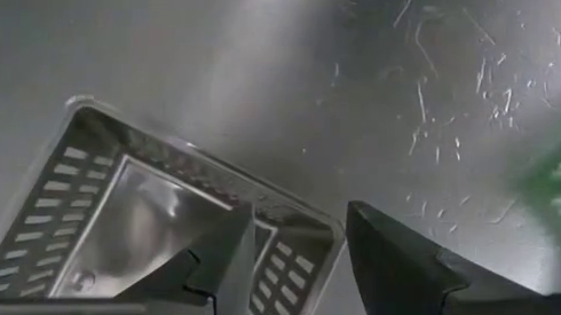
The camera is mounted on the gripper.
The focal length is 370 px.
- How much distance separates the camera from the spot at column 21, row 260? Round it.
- About 14 cm.
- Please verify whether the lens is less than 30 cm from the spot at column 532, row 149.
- Yes.
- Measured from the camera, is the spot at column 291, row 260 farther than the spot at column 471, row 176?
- No.
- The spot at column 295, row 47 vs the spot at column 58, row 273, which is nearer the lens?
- The spot at column 58, row 273.
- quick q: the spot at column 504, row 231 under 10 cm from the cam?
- No.
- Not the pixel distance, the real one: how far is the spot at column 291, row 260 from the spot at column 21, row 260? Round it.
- About 11 cm.
